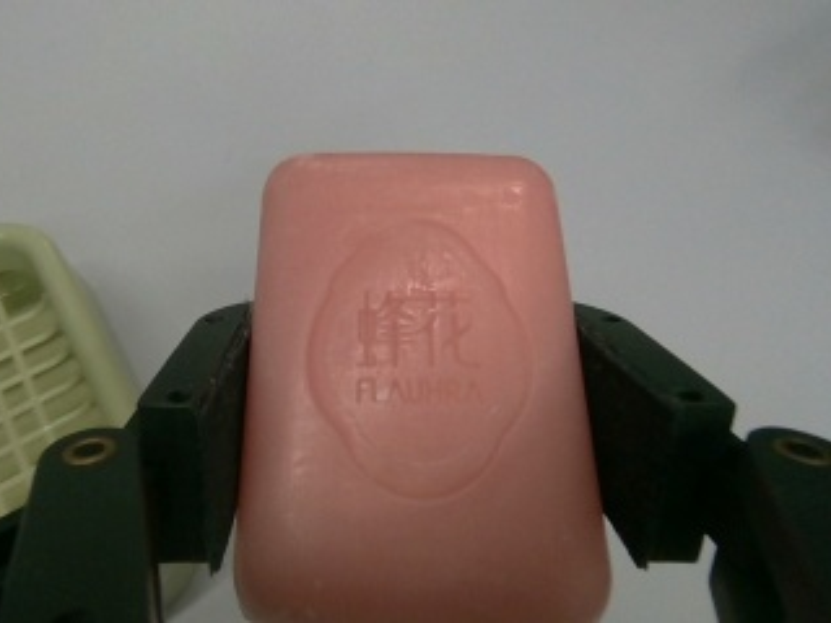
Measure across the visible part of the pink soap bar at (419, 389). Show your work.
Actual size: about 4.4 cm
Edge pixels: (250, 389), (580, 389)
Apparent size = 580 - 250 = 330 px
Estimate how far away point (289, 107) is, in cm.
24.9
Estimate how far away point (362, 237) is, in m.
0.078
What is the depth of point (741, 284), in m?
0.214
